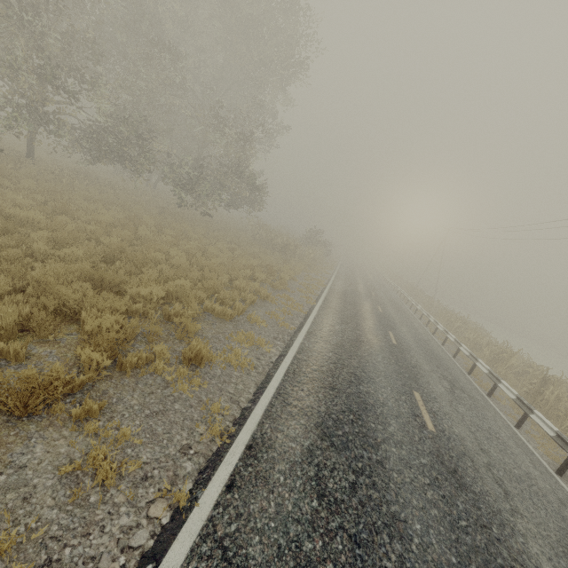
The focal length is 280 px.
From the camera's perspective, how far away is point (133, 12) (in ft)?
50.6

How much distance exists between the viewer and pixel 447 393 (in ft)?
30.0

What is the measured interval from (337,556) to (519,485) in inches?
206

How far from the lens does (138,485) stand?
3186 millimetres

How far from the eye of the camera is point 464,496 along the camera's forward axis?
15.8 ft

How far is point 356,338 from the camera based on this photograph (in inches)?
420

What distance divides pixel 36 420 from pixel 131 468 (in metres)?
1.32

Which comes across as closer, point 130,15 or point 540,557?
point 540,557

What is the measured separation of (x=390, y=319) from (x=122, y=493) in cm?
1605

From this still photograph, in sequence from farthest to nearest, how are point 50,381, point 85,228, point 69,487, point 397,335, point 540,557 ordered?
point 397,335 > point 85,228 > point 540,557 > point 50,381 > point 69,487

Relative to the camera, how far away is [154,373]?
16.3ft

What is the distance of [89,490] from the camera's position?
296 centimetres

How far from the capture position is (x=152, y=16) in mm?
15781

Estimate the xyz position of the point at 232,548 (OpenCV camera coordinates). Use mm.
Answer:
(-516, 2634, 2824)

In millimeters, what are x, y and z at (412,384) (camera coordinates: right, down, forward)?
(3859, 3031, 8547)

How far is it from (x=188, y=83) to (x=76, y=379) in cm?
2209

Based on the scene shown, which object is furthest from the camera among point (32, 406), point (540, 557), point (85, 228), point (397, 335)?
point (397, 335)

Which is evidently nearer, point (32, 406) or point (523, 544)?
point (32, 406)

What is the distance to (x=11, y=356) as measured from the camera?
397cm

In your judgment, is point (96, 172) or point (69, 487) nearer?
point (69, 487)

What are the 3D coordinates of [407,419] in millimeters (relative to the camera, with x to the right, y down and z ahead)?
(2832, 3096, 6496)

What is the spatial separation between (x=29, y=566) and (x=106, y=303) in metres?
4.11

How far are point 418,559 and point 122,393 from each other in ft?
14.7
